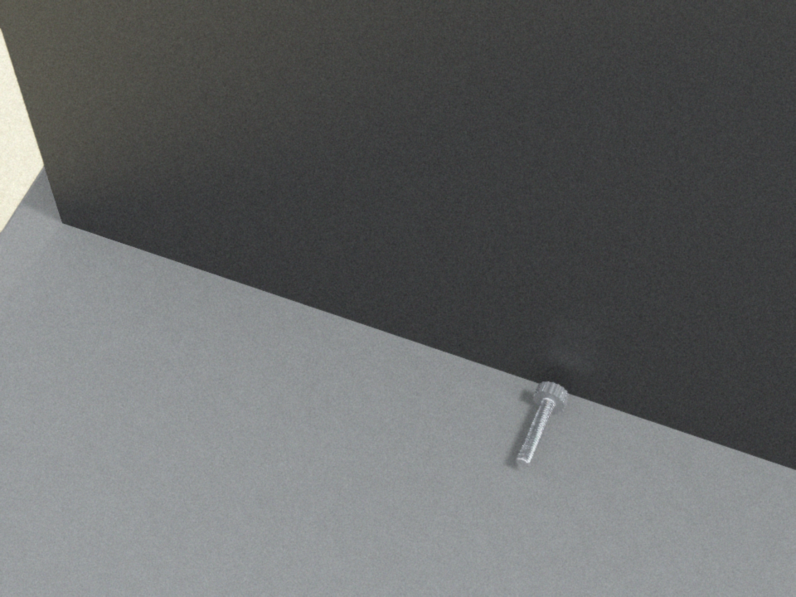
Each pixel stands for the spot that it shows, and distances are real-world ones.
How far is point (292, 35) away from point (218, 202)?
0.06m

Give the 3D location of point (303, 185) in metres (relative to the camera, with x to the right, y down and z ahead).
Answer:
(-0.019, -0.023, 0.235)

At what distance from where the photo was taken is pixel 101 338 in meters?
0.26

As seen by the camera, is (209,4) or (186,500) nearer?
(209,4)

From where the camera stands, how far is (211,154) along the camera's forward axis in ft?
0.78

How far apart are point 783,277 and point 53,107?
5.97 inches

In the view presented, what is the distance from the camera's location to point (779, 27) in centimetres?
16.7

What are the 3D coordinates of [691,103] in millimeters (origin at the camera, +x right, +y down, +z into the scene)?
(46, -31, 183)

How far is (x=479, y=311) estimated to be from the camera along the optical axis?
0.24 metres

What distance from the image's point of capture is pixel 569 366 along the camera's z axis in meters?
0.25

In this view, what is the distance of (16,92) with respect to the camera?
1.20m

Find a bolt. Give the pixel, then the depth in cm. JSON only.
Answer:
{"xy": [547, 405], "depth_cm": 24.6}

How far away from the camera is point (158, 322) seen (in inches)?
10.37

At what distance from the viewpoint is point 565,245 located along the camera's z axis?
0.22 metres

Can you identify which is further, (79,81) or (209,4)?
(79,81)

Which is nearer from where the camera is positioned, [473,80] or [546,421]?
[473,80]

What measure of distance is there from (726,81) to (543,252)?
5.6 centimetres

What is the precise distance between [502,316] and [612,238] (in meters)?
0.04
